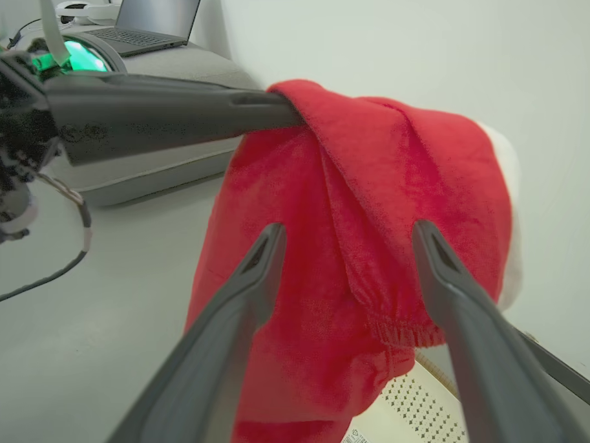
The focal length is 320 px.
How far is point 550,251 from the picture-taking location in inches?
17.18

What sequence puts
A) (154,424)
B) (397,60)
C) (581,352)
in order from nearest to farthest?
(154,424) < (581,352) < (397,60)

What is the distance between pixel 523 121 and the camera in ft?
1.376

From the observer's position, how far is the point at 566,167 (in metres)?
0.390

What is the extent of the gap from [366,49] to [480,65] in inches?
9.68

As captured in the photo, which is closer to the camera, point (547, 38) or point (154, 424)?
point (154, 424)

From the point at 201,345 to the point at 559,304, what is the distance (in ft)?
1.907

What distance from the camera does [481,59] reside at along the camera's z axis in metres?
0.443

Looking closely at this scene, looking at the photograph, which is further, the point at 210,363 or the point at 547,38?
the point at 547,38

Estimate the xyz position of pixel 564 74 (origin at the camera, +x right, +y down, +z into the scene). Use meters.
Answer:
(0.341, -0.187, 0.361)

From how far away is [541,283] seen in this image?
0.462 m

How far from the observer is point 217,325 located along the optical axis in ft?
0.230

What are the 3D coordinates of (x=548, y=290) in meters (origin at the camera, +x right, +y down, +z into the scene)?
(0.396, 0.109, 0.456)

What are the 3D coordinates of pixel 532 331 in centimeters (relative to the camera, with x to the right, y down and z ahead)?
(40.1, 18.7, 49.7)

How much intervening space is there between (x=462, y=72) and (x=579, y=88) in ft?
0.550

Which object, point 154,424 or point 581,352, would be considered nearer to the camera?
point 154,424

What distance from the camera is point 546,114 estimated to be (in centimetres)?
39.2

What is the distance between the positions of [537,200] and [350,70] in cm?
45.3

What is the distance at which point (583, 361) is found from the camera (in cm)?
43.7

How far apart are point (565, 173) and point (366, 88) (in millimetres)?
402

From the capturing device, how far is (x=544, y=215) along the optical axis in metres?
0.431

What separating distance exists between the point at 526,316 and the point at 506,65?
40.3 cm

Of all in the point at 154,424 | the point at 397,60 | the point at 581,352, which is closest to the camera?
the point at 154,424
